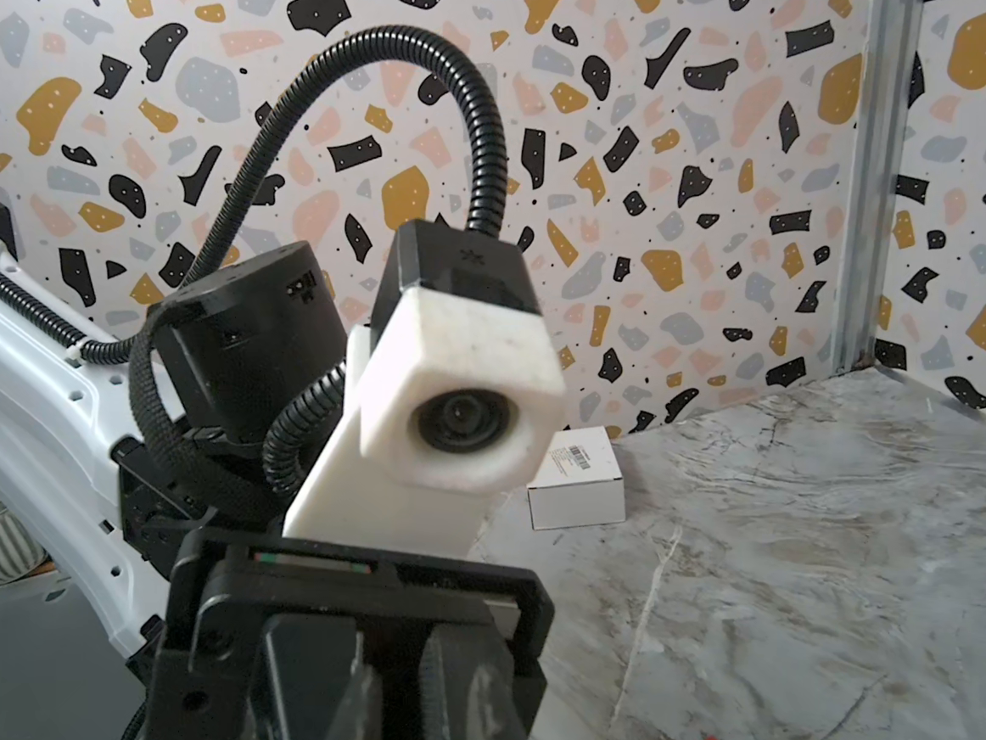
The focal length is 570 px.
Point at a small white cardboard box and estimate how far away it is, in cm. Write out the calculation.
Position in the image: (574, 492)
Opposite edges: (570, 431), (579, 525)
Apparent size = sqrt((579 - 570)^2 + (525 - 431)^2) = 94 px
Physical size ≈ 9.4 cm
Distance from the camera = focal length * physical size / apparent size = 570 * 9.4 / 94 = 57.0 cm
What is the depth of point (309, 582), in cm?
13.4
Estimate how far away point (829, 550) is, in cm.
48.9
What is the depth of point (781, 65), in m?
0.617
